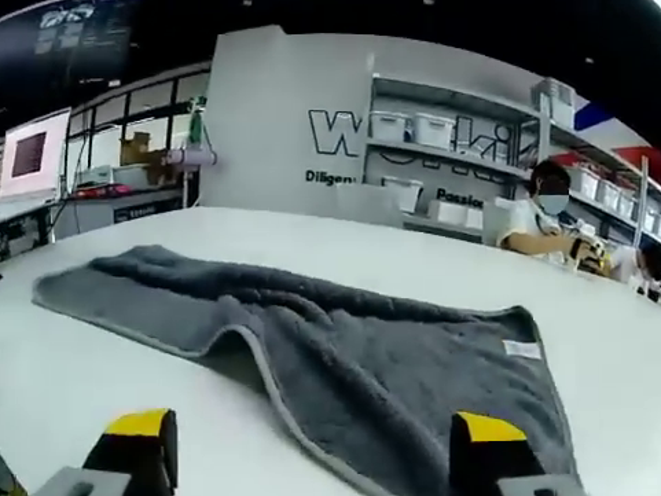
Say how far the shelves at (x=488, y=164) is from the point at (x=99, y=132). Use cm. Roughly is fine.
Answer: 555 centimetres
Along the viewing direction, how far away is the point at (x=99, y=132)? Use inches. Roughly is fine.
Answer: 137 inches
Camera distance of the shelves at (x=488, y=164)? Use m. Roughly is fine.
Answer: 1.95 metres
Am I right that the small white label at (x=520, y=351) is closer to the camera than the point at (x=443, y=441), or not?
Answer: no
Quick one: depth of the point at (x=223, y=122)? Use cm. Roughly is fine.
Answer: 263 centimetres
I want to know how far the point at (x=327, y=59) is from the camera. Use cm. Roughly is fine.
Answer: 247 centimetres
